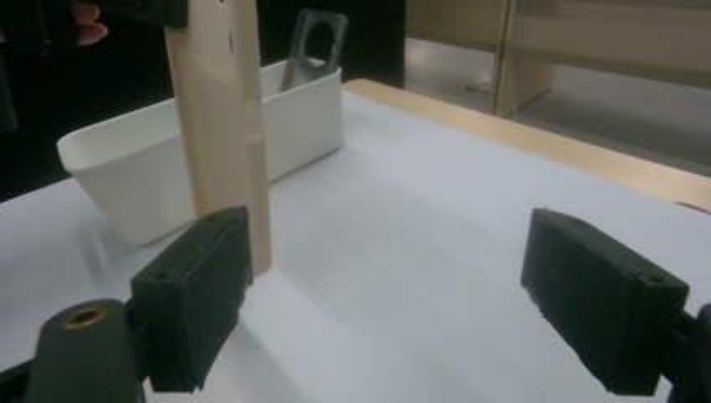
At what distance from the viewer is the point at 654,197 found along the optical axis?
328mm

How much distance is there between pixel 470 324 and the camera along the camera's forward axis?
249 mm

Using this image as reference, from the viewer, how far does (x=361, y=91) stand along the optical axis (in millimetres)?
664

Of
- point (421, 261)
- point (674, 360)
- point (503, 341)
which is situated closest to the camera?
point (674, 360)

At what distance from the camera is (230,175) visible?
8.04 inches

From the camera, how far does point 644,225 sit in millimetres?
302

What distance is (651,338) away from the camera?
0.07 metres

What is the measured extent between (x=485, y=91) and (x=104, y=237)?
221.9cm

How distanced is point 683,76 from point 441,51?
6.125 feet

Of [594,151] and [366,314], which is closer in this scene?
[366,314]

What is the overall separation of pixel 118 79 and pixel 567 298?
3.173ft

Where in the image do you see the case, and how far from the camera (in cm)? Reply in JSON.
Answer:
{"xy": [220, 126], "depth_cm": 19.5}

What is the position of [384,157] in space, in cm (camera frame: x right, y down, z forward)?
(3.5, -5.2, 43.0)

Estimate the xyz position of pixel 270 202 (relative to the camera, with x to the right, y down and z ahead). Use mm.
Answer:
(-88, 1, 382)

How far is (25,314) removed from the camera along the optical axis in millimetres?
296

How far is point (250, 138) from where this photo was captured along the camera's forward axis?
176 mm

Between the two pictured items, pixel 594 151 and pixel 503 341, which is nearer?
pixel 503 341
